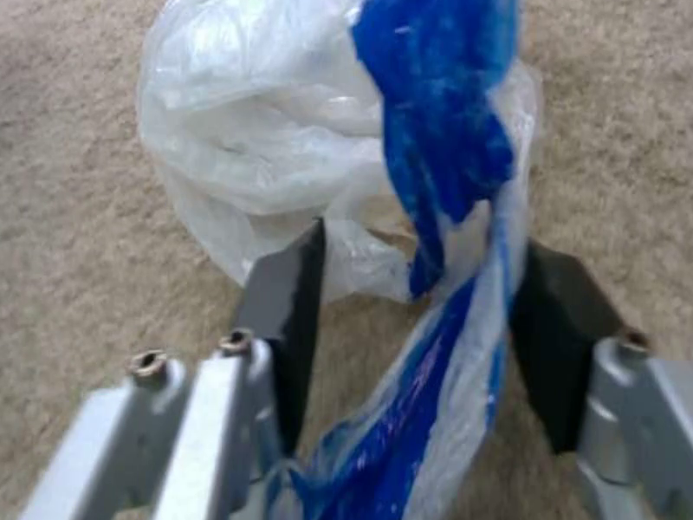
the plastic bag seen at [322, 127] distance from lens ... 0.127 meters.
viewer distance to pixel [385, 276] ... 0.125 meters.
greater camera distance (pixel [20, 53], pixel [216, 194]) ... Pixel [20, 53].
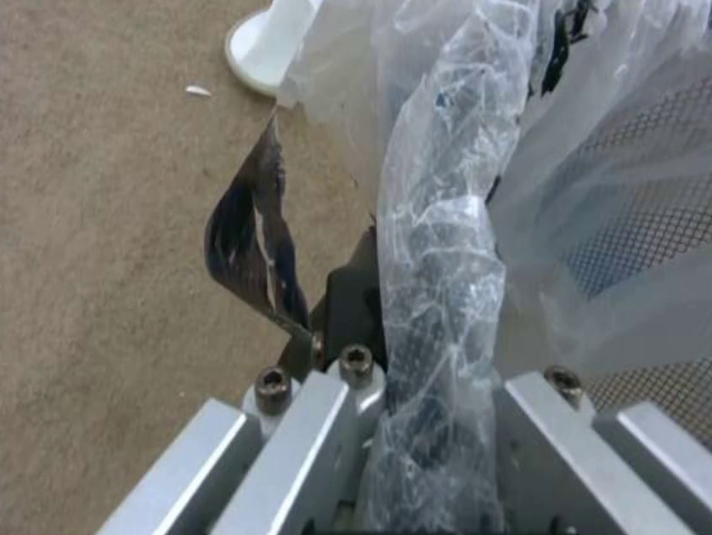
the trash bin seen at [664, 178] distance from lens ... 0.176 meters.
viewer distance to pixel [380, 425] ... 0.098 meters.
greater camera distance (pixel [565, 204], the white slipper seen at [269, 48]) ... The white slipper seen at [269, 48].
